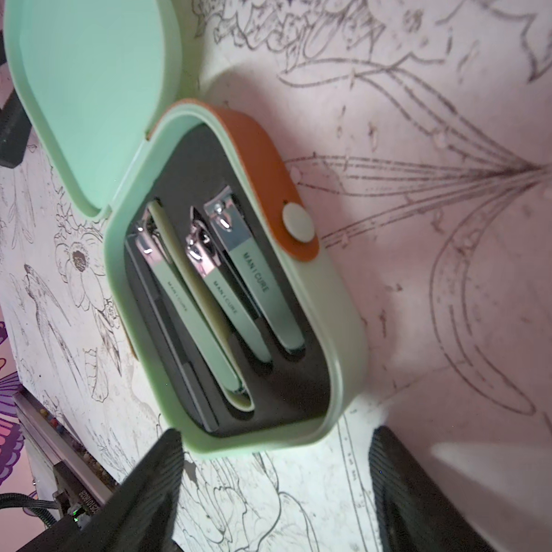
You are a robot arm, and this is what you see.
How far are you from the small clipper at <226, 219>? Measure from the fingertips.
I estimate 0.069 meters.
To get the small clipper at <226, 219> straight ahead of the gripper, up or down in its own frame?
Move the gripper up.
